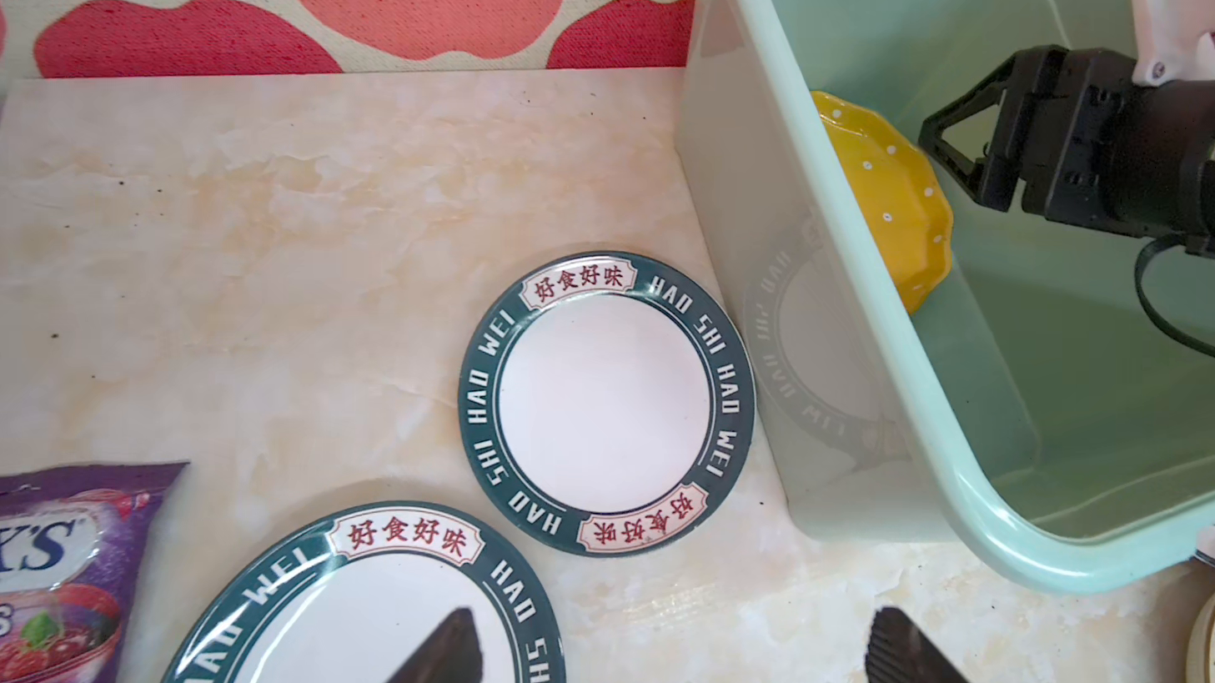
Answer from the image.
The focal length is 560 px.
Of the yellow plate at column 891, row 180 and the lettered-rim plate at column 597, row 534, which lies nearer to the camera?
lettered-rim plate
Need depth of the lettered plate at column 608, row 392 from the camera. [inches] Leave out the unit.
14.1
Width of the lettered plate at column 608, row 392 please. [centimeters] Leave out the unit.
18.0
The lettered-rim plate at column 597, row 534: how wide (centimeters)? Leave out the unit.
18.0
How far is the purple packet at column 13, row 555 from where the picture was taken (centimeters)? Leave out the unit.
24.9
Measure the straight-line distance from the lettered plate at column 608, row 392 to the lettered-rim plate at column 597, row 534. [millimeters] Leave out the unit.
82
